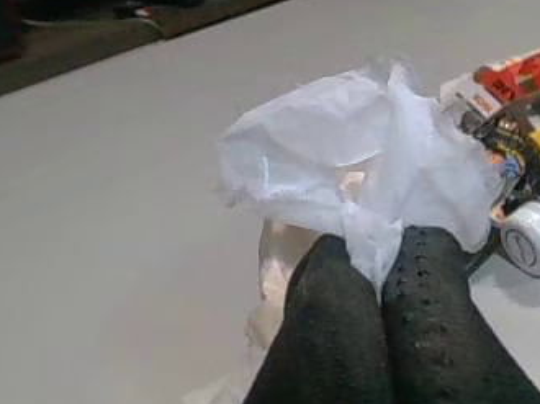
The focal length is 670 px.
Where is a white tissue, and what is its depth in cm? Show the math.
Pixel: (288, 154)
Endpoints: (267, 217), (466, 136)
Apparent span = sqrt((466 - 267)**2 + (217 - 136)**2) = 215 px
True span ~ 3.3 cm
Distance from the camera = focal length * true span / apparent span = 670 * 3.3 / 215 = 10.3 cm
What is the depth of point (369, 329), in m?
0.07
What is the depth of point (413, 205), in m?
0.10
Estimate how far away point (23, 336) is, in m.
0.29
